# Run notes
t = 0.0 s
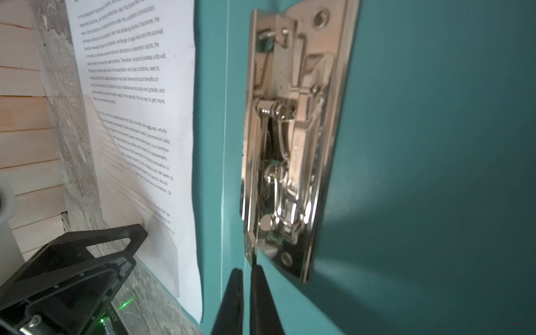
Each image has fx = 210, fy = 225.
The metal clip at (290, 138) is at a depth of 77mm.
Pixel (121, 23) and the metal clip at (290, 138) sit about 156mm from each other.
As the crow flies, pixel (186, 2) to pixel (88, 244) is 201mm.
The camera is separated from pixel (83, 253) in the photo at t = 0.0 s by 176mm.
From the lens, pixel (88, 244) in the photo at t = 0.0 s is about 171mm away.
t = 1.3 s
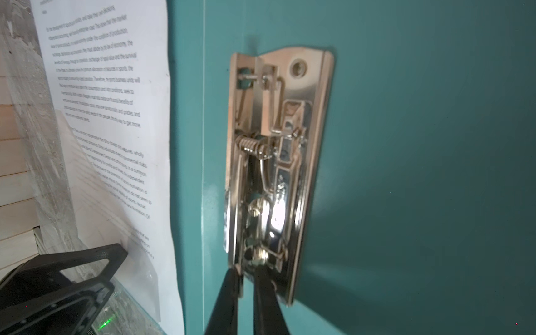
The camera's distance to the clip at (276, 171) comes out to 80mm.
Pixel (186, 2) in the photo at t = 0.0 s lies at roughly 98mm from the camera.
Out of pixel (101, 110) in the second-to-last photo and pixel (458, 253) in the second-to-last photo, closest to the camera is pixel (458, 253) in the second-to-last photo.
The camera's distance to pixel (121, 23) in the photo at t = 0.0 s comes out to 136mm.
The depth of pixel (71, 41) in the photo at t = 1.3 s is 143mm.
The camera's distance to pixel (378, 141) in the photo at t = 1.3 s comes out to 65mm.
